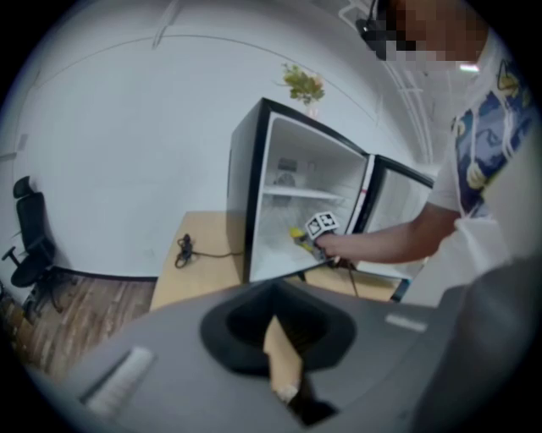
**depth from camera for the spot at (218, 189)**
34.7 inches

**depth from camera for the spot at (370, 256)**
11.2 inches

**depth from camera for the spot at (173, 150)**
25.9 inches

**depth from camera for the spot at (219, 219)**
31.2 inches

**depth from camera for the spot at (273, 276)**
14.7 inches

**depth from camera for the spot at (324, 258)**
16.7 inches

